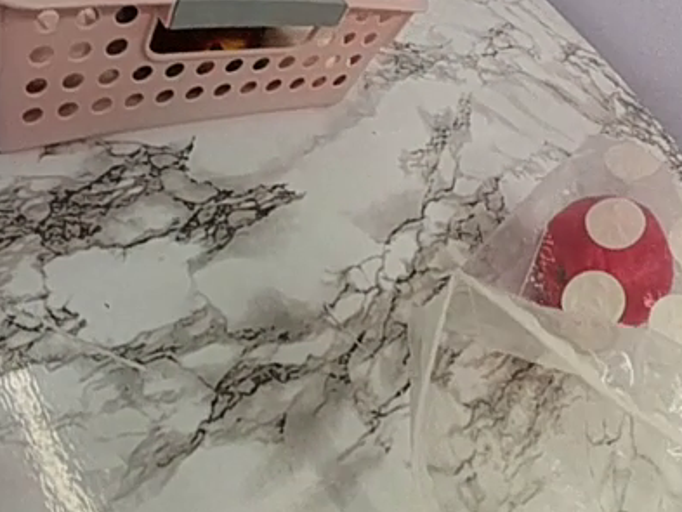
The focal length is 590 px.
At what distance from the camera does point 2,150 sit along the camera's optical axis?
210mm

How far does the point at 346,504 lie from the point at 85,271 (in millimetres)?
128

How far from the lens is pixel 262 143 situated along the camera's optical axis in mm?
286

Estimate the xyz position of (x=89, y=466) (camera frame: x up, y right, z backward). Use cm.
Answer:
(-6.6, -8.0, -16.6)

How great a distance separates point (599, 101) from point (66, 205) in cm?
52.6

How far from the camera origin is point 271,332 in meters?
0.23

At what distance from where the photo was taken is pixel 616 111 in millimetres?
567

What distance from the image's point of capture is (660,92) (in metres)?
0.66

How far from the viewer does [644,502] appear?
26.6cm

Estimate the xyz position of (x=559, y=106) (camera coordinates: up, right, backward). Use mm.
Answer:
(135, 196, -491)

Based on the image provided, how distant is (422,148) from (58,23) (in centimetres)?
22.7

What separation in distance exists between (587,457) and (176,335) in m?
0.21

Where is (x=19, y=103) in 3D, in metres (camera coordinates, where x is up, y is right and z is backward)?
(0.058, -0.120, -0.192)

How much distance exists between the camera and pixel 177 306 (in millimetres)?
214

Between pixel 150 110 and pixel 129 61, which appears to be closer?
pixel 129 61

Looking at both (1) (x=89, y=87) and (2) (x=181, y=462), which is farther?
(1) (x=89, y=87)

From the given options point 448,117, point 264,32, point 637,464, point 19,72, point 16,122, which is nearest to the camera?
point 19,72

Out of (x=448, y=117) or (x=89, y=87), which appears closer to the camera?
(x=89, y=87)

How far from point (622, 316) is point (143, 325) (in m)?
0.20

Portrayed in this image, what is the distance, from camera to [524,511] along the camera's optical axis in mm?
230

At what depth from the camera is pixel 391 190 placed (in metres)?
0.31

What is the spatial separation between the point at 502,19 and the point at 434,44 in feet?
0.55

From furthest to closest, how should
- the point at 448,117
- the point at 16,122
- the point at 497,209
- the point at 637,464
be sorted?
the point at 448,117 > the point at 497,209 > the point at 637,464 > the point at 16,122
